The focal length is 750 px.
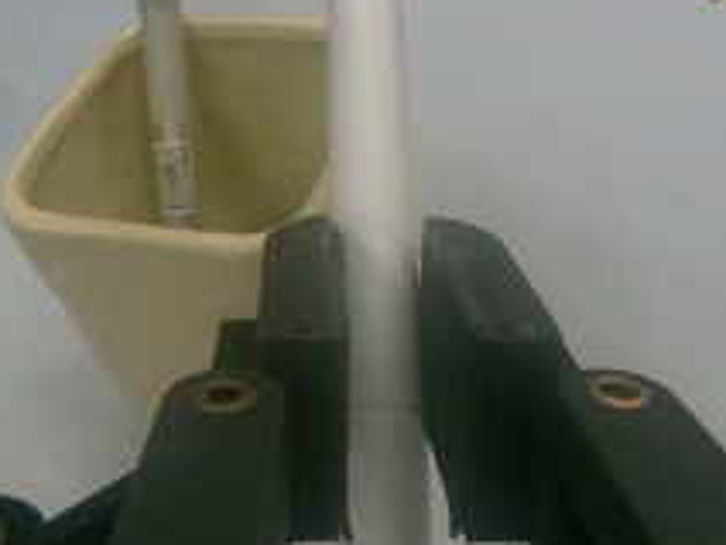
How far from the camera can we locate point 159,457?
0.213 feet

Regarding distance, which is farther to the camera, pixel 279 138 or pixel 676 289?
pixel 676 289

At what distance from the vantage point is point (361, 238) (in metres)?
0.10

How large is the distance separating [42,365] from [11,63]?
0.21 m

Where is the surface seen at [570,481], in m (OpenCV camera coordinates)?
(0.020, 0.020, 0.072)

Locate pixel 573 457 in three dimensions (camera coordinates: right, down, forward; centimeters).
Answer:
(2.0, 1.8, 7.2)

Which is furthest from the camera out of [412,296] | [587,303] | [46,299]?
[46,299]

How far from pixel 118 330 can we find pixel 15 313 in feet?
0.42

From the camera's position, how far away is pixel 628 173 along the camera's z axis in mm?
301

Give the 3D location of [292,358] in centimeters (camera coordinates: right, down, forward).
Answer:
(-0.8, 0.9, 7.9)

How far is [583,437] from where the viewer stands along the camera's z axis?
0.230ft

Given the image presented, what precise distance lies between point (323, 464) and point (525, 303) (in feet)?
0.10

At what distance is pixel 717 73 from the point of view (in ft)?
1.10

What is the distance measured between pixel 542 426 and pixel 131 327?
12.4cm

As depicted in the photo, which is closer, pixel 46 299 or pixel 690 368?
pixel 690 368

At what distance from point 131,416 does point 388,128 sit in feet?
0.58

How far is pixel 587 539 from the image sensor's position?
0.07 m

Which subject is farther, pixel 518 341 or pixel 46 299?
pixel 46 299

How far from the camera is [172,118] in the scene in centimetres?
20.4

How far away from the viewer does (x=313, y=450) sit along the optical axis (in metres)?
0.08

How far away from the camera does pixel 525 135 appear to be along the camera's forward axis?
321 mm

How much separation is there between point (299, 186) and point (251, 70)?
0.137 ft

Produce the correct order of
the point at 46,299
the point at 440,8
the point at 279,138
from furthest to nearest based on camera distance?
the point at 440,8 > the point at 46,299 > the point at 279,138
